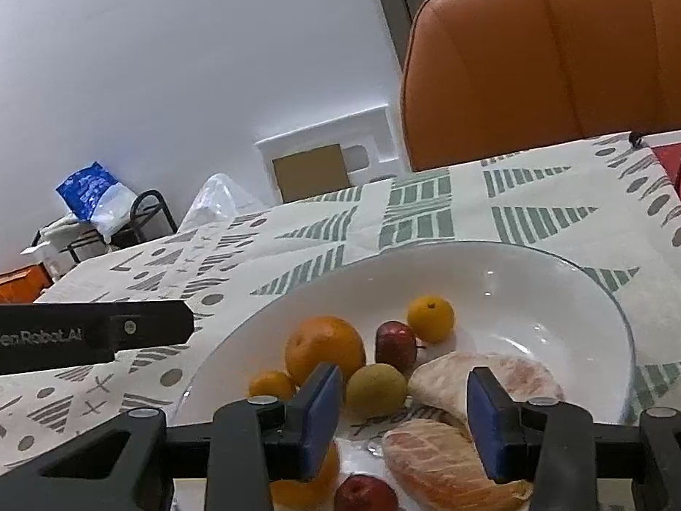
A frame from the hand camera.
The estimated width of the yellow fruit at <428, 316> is 24 millimeters.
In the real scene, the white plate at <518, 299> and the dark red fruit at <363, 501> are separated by 127 millimeters, point to point.
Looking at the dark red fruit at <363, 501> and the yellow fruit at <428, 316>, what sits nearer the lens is the dark red fruit.
